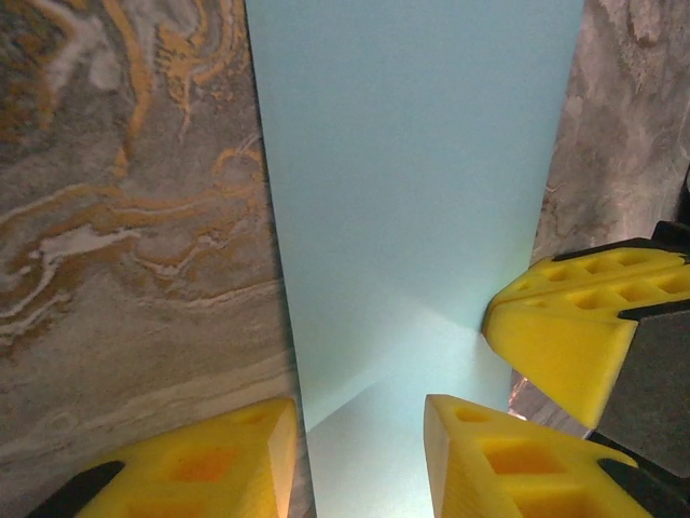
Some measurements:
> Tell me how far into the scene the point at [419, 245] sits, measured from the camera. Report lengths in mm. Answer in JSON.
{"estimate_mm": 105}
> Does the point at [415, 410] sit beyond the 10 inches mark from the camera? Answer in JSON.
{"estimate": false}
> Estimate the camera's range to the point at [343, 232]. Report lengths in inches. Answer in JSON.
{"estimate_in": 3.4}
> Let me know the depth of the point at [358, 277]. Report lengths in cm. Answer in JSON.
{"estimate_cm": 9.4}
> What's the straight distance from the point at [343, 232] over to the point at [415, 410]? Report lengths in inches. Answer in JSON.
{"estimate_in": 2.8}
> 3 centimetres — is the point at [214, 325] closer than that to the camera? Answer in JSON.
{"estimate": false}
